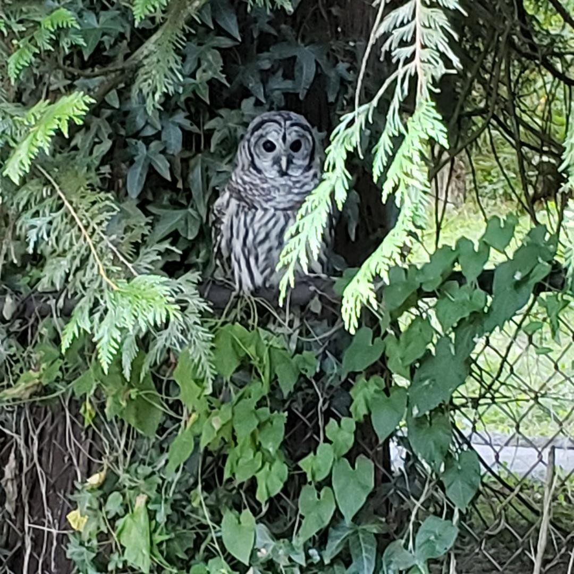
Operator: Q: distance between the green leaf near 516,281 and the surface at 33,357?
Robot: I'd say 1.2 m.
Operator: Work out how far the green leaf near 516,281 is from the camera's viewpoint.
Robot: Depth: 2.6 m.
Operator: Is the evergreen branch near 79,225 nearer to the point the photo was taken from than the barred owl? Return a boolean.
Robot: true
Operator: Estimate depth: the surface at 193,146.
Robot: I'd estimate 3.1 m.
